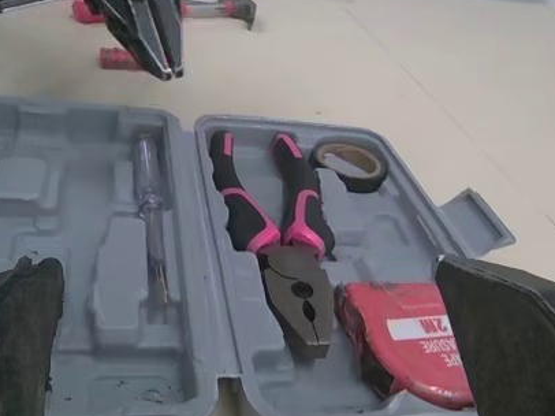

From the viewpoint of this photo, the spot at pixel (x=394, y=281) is 0.244 m away.
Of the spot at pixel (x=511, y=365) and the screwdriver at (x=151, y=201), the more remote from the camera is the screwdriver at (x=151, y=201).
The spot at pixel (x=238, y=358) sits 0.183 m from the camera.
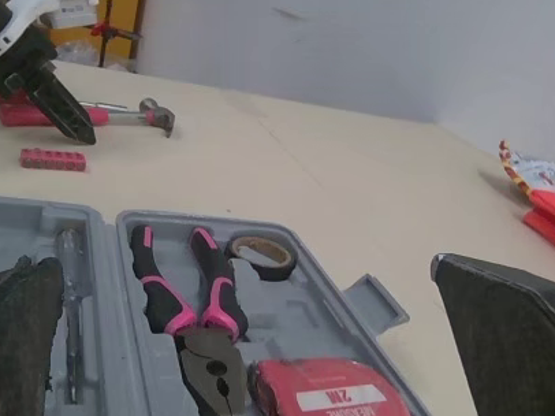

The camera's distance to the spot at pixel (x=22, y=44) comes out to 0.408 m.
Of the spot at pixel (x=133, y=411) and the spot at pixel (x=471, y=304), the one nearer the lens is the spot at pixel (x=471, y=304).
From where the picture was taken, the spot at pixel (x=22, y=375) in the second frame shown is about 0.073 m away.
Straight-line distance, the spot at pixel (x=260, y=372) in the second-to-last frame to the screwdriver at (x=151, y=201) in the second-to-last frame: 0.097 m.
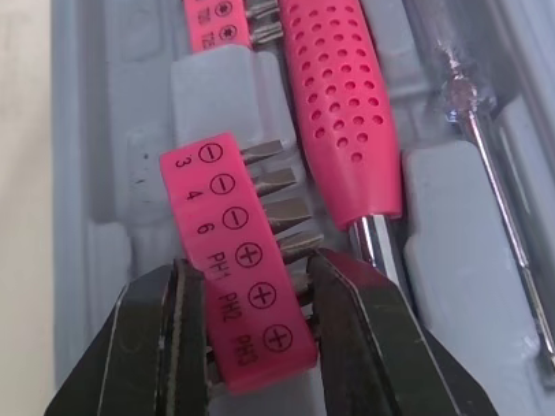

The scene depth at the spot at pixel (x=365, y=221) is 0.119 m.
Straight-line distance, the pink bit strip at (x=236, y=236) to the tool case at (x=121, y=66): 0.082 m.
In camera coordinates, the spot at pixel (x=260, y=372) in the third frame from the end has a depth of 0.192 m.
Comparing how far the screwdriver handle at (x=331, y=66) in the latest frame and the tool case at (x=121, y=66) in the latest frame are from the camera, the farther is the tool case.
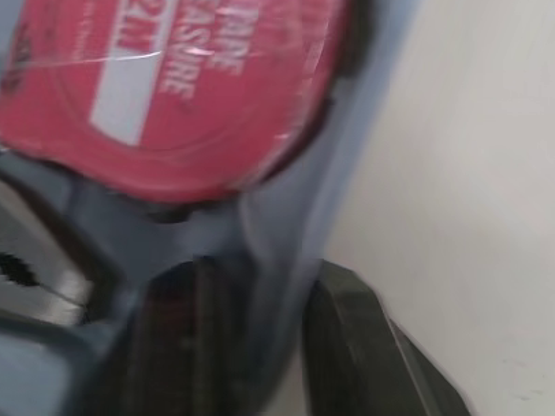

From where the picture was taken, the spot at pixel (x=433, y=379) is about 0.069 m away.
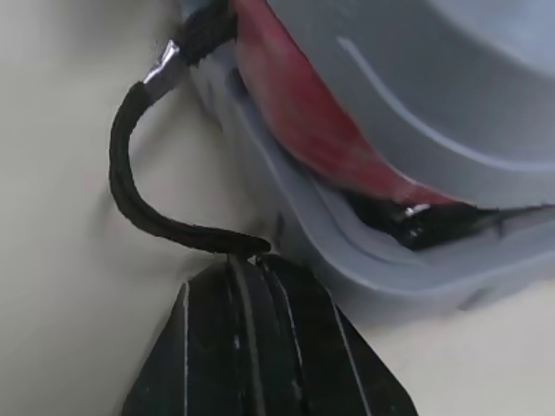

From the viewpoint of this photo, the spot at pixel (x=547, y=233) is 0.086 m away.
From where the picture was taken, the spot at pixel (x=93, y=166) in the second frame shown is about 0.422 m away.
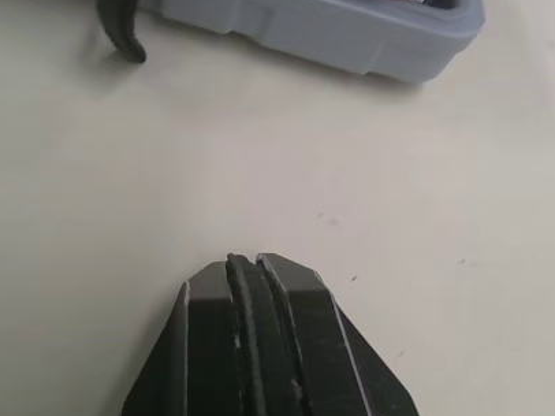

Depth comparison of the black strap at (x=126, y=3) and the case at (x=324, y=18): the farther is the case.
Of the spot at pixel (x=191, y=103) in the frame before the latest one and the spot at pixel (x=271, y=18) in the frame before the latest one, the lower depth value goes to the spot at pixel (x=271, y=18) in the frame before the latest one.
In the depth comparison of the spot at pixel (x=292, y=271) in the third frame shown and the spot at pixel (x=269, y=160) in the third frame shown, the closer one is the spot at pixel (x=292, y=271) in the third frame shown.
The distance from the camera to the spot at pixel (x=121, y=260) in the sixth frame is 0.098 m.
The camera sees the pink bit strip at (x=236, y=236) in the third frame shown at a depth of 0.100 m.
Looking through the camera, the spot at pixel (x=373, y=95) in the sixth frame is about 0.142 m away.
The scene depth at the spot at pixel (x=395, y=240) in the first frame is 0.276 m.
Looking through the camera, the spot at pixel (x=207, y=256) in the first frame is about 0.219 m away.
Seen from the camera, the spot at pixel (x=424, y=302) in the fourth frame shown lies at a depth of 0.102 m.
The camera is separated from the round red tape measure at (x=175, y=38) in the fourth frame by 0.085 m.
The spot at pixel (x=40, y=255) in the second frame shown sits 0.273 m from the camera.
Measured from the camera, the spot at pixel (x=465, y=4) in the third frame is 0.137 m away.
